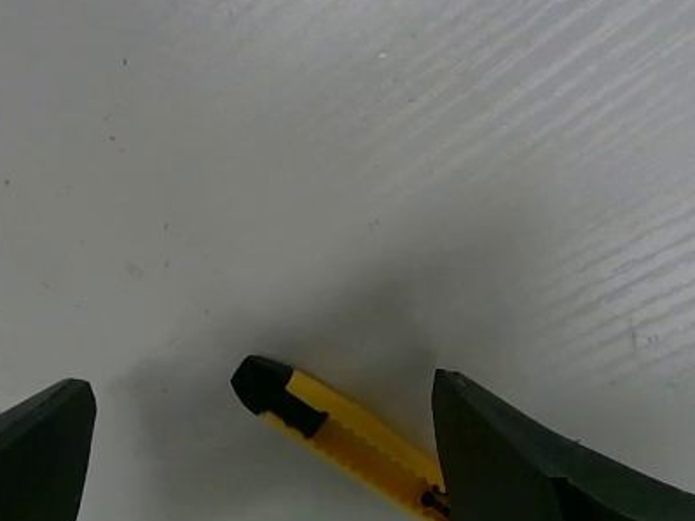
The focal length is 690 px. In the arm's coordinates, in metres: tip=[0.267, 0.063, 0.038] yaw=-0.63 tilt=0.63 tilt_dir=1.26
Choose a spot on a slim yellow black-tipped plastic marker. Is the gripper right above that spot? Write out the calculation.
Slim yellow black-tipped plastic marker: pixel (351, 446)
Where the gripper would land: (269, 378)
Gap right in the picture ≈ 0.019 m
Gap up in the picture ≈ -0.016 m
Picture right, in the arm's axes = (cos(yaw), sin(yaw)) = (cos(-0.63), sin(-0.63)) = (0.808, -0.589)
Picture up, in the arm's axes = (-sin(yaw), cos(yaw)) = (0.589, 0.808)
Move = gap right × picture right + gap up × picture up = 0.019 × (0.808, -0.589) + (-0.016) × (0.589, 0.808) = (0.006, -0.024) m
New position = tip + move = (0.267, 0.063) + (0.006, -0.024) = (0.273, 0.039) m
Length of the move = √(0.006² + (-0.024)²) = 0.025 m
Lined up (within 0.02 m)? 0.025 ≥ 0.02, so no
